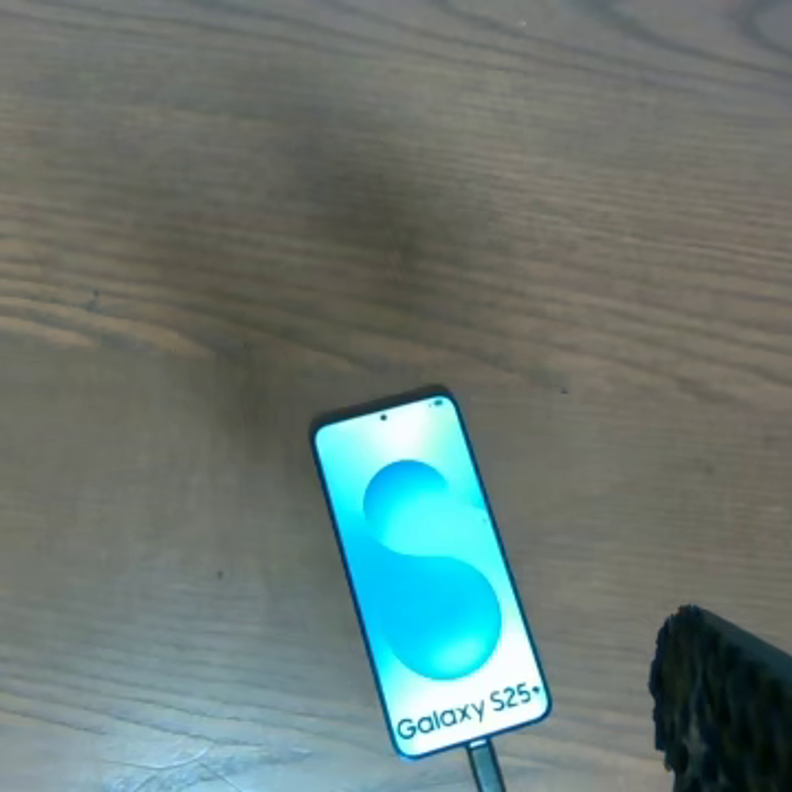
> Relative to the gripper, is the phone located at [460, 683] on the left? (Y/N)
N
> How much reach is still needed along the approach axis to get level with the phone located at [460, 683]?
0.162m
